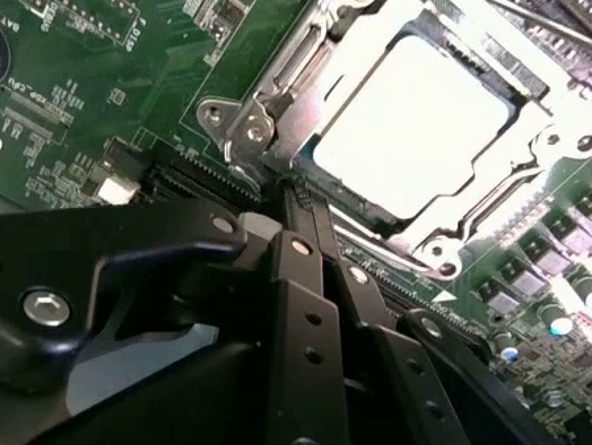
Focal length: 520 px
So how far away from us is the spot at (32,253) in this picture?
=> 7.9 cm
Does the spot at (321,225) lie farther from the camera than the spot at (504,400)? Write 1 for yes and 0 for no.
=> 1
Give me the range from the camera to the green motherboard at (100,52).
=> 14.3 cm
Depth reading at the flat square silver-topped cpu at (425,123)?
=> 14.8 cm
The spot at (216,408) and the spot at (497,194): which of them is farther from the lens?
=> the spot at (497,194)
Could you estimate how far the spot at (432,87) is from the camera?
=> 14.3 cm
